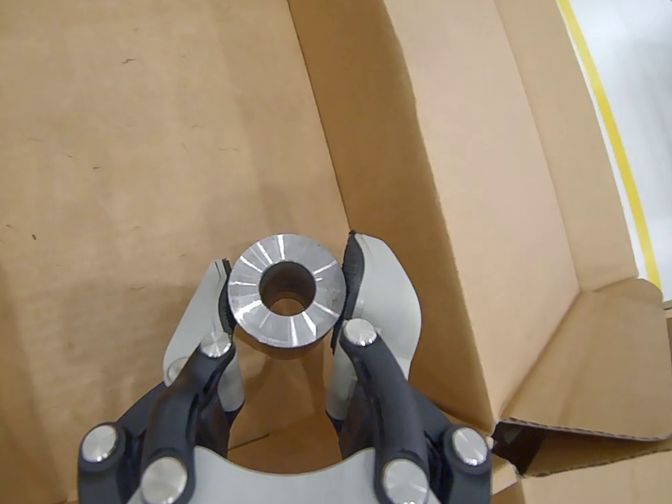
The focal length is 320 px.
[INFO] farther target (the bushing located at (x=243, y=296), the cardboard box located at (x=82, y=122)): cardboard box
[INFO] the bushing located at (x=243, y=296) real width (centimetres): 4.1
